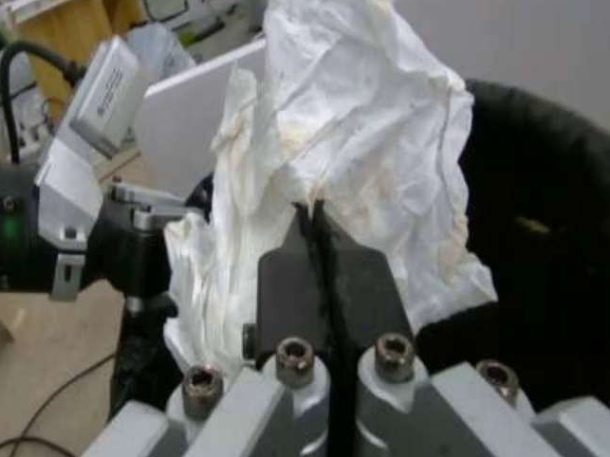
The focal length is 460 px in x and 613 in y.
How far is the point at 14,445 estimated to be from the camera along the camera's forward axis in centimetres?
80.1

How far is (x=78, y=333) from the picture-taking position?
3.279ft

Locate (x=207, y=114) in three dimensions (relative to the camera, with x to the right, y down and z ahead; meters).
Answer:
(-0.117, -0.103, 0.544)

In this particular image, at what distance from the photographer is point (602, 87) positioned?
0.626m

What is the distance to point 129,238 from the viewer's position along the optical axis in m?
0.255

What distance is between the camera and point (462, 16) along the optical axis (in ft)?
1.839

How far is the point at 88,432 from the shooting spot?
2.566 ft

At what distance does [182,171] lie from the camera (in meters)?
0.561

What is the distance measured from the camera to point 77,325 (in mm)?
1024

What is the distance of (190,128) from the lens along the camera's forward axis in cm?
54.7
